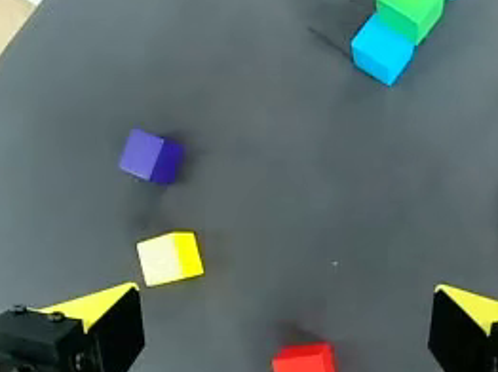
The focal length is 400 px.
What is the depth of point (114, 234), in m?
0.29
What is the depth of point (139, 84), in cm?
31.3
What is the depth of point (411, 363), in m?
0.22
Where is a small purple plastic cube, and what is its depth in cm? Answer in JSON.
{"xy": [149, 158], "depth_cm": 26.3}
